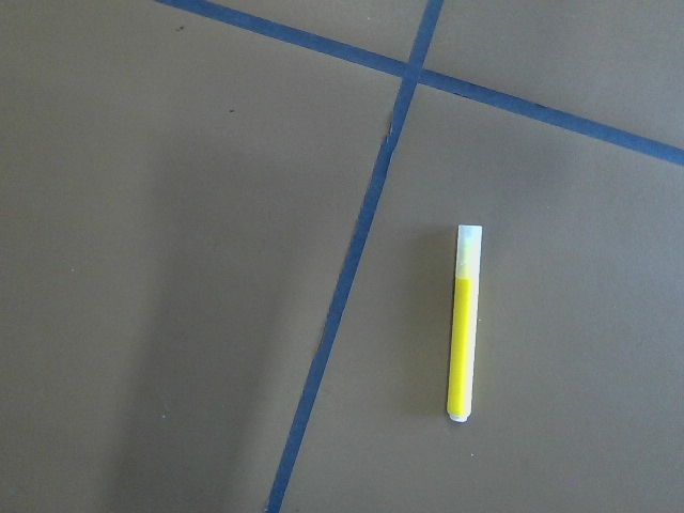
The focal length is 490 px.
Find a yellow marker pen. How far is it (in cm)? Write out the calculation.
Location: (466, 288)
Opposite edges: (458, 421), (470, 226)
Size in pixels = sqrt((470 - 458)**2 + (421 - 226)**2) = 195 px
Actual size ~ 13.4 cm
Distance from the camera = focal length * actual size / size in pixels = 490 * 13.4 / 195 = 33.7 cm
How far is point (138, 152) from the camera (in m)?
0.341
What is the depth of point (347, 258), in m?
0.341
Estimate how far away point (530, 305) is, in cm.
33.9
